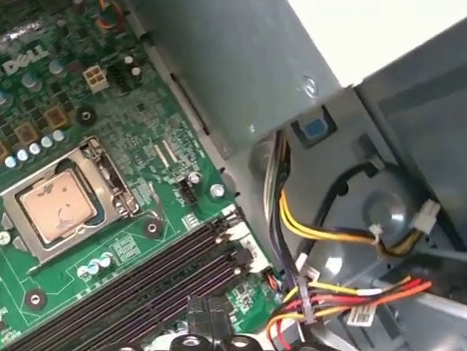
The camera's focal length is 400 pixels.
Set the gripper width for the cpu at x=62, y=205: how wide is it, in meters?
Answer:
The cpu at x=62, y=205: about 0.033 meters.
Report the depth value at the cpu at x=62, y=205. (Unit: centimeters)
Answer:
It's roughly 21.5 centimeters from the lens.
